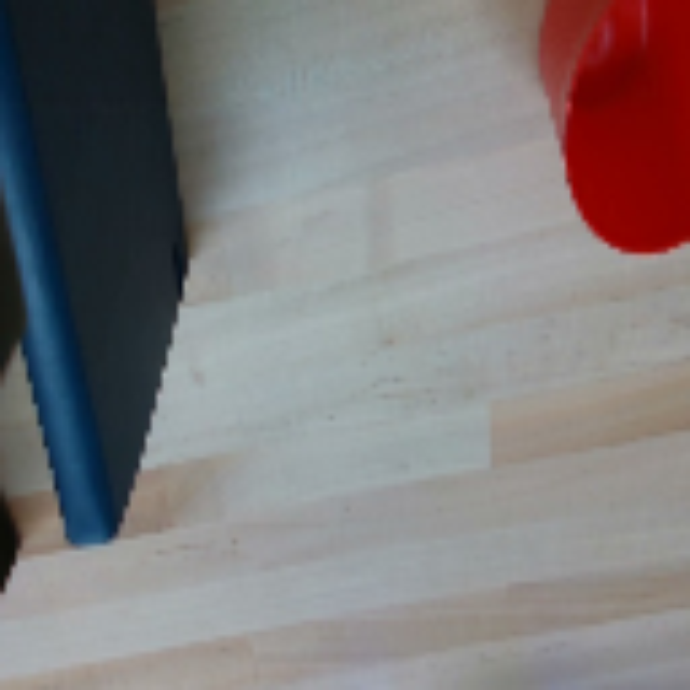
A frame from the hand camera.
the surface at (574, 353) distance from lens: 0.363 meters
distance the surface at (520, 628) to the tabletop at (406, 406): 0.149 meters
